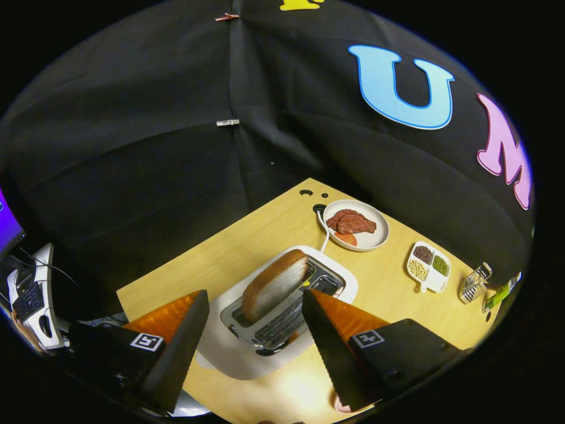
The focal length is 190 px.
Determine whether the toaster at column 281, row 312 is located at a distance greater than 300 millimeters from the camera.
nope
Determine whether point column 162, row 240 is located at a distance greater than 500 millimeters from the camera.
yep
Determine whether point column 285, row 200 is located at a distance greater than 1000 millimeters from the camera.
nope
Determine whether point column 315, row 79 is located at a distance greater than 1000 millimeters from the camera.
nope
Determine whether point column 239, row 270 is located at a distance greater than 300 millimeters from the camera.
yep
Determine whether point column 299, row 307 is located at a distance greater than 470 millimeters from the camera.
nope
